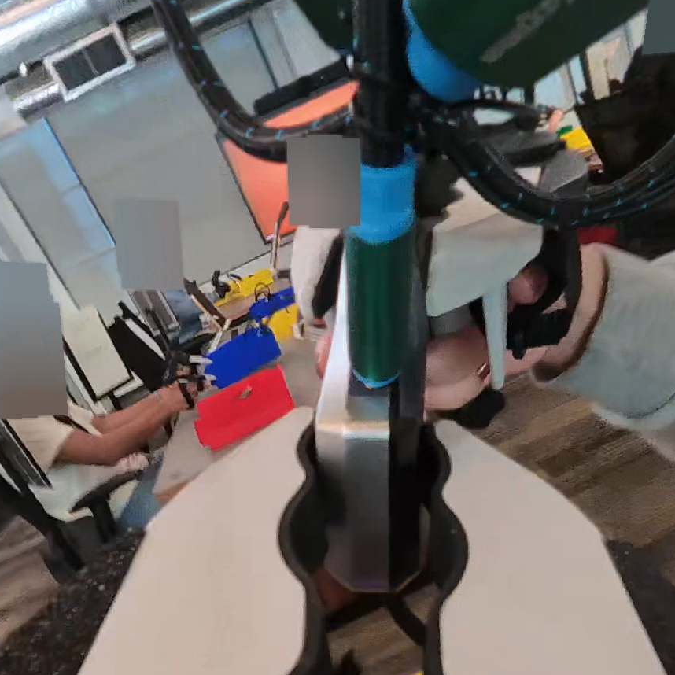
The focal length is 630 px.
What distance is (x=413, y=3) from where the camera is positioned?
0.285 feet

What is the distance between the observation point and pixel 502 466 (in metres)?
0.11

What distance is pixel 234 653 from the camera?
69mm

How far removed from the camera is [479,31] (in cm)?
8.6

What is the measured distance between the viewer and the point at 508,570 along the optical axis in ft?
0.27

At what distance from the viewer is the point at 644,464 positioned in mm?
2019

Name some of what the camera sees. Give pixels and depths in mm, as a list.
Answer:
- silver adapter (352, 499): 110 mm

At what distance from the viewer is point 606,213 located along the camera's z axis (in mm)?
132
